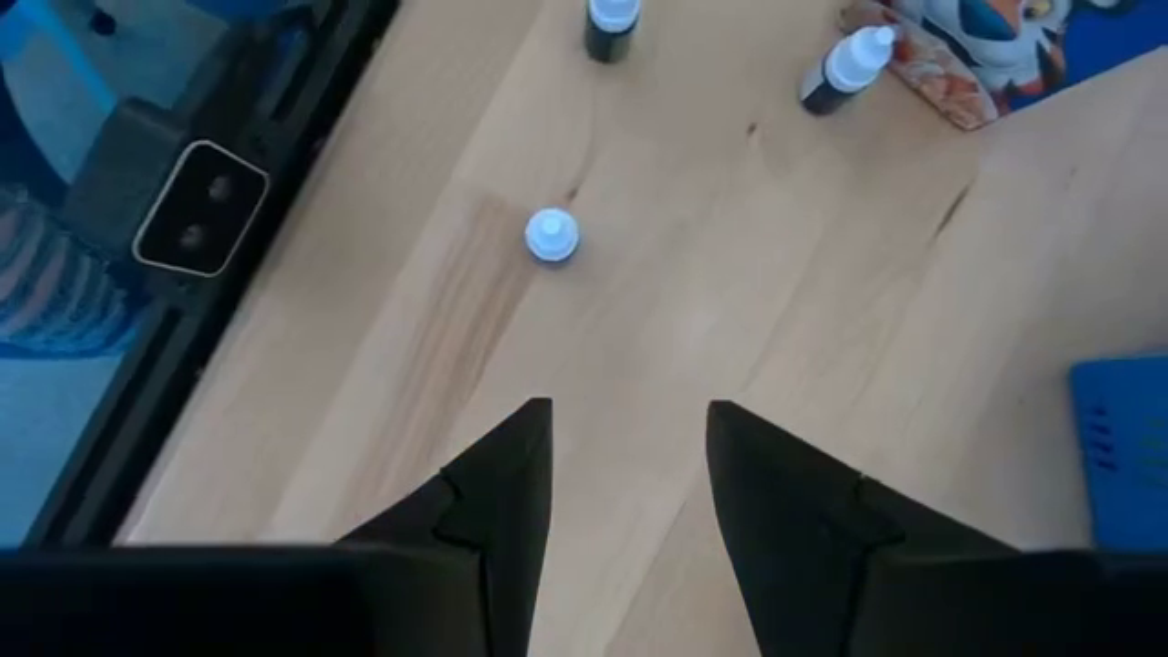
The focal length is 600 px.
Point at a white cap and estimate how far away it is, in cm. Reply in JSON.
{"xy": [553, 232], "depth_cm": 19.3}
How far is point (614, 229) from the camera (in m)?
0.235
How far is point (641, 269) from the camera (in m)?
0.235
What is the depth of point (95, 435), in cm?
22.2
